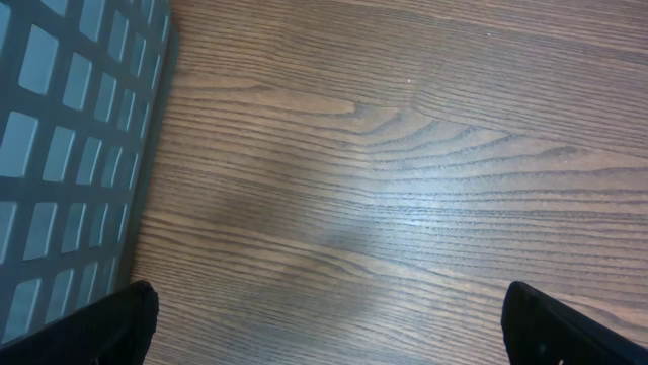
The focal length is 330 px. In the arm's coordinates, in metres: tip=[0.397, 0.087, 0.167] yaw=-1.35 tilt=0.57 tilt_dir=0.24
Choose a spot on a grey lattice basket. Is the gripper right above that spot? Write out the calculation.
Grey lattice basket: pixel (88, 50)
Where the gripper would land: (327, 250)
Offset right in the picture: about -0.120 m
Offset up in the picture: about 0.107 m
Picture right, in the arm's axes = (cos(yaw), sin(yaw)) = (cos(-1.35), sin(-1.35)) = (0.219, -0.976)
Picture up, in the arm's axes = (-sin(yaw), cos(yaw)) = (0.976, 0.219)
Move = offset right * picture right + offset up * picture up = -0.120 * (0.219, -0.976) + 0.107 * (0.976, 0.219) = (0.078, 0.141) m
Goal = tip + move = (0.397, 0.087) + (0.078, 0.141) = (0.475, 0.228) m
Distance to move = sqrt(0.078^2 + 0.141^2) = 0.161 m
Lined up (within 0.02 m)? 0.161 >= 0.02, so no
